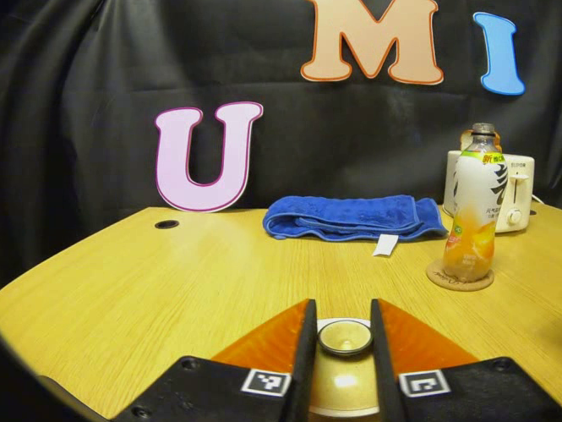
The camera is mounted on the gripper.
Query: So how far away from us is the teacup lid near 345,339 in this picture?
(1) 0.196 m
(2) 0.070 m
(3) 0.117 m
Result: (3) 0.117 m
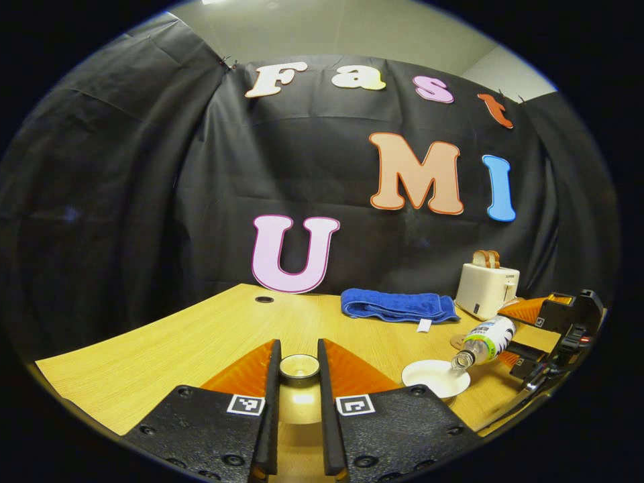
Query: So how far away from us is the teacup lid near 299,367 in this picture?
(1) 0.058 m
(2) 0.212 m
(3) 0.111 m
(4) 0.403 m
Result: (3) 0.111 m
